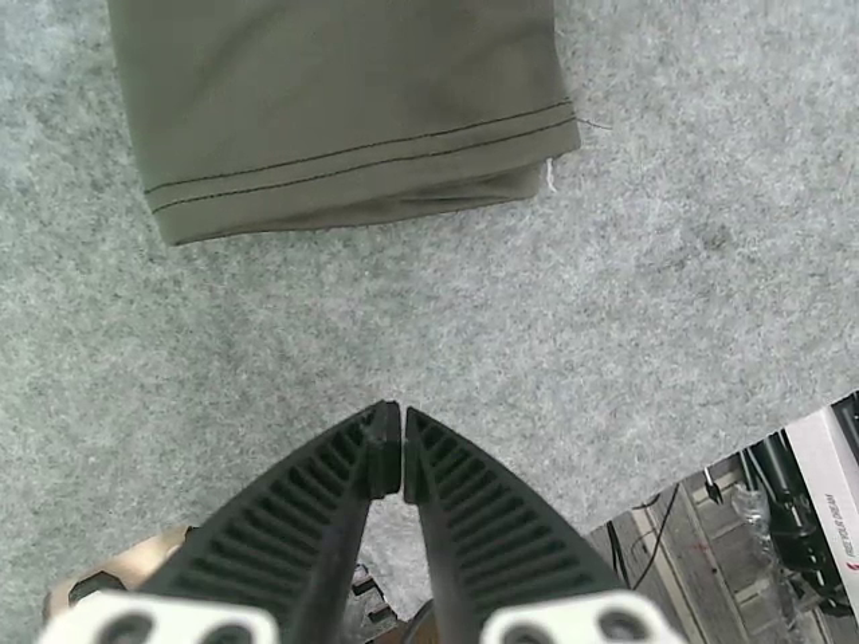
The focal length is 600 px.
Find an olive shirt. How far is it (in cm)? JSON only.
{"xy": [337, 94], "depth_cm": 21.5}
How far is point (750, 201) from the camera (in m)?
0.271
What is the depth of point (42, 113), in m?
0.223
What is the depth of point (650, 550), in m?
1.144
